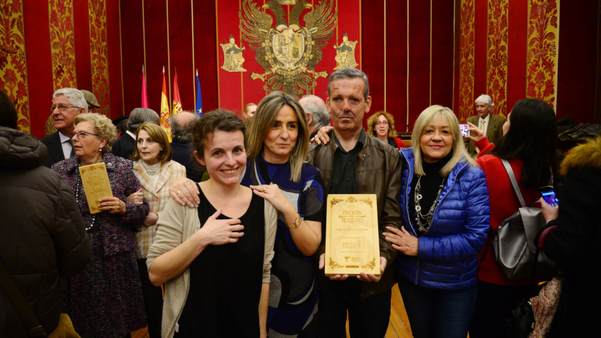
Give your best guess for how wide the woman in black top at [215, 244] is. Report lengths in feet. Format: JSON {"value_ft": 1.2}
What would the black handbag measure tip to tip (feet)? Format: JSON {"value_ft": 1.6}
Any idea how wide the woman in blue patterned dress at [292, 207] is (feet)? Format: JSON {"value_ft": 1.7}
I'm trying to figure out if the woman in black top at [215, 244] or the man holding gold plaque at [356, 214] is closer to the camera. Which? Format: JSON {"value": "woman in black top"}
